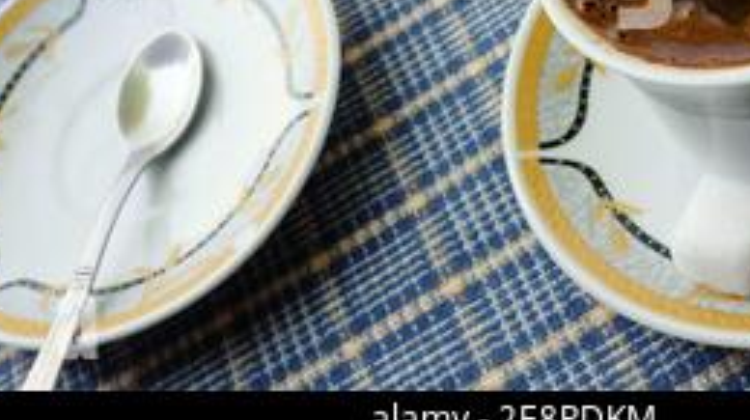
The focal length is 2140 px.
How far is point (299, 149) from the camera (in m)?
0.431
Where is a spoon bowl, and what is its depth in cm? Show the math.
Position in the image: (160, 91)
Edges: (140, 149), (180, 33)
Apparent size = sqrt((180 - 140)^2 + (149 - 33)^2) = 123 px
True size ≈ 2.6 cm
Depth = focal length * true size / apparent size = 2140 * 2.6 / 123 = 45.2 cm
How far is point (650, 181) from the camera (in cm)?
40.0
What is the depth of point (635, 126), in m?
0.410
